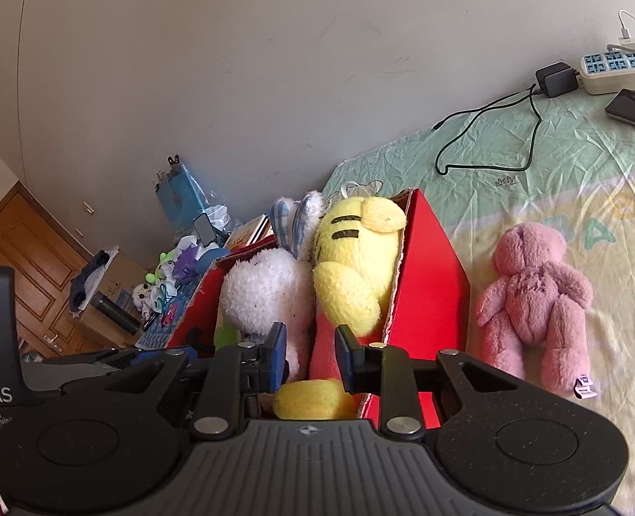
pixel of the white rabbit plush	(x=260, y=294)
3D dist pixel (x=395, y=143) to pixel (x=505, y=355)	527 millimeters.
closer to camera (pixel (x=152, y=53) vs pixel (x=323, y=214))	Pixel (x=323, y=214).
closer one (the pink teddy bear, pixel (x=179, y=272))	The pink teddy bear.
